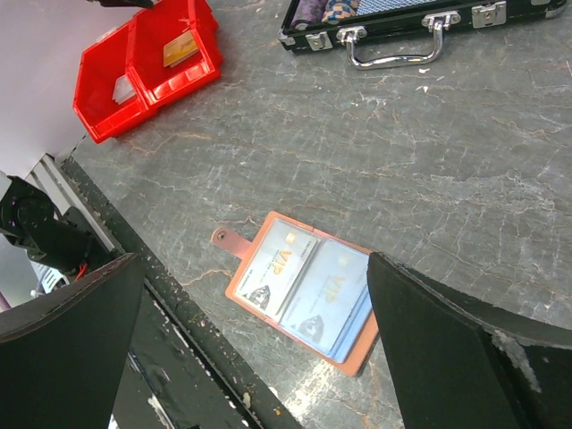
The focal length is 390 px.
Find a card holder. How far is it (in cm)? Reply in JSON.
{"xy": [301, 290], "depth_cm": 36.0}
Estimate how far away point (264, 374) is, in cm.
35.6
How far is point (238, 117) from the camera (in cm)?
52.3
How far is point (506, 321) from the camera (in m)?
0.080
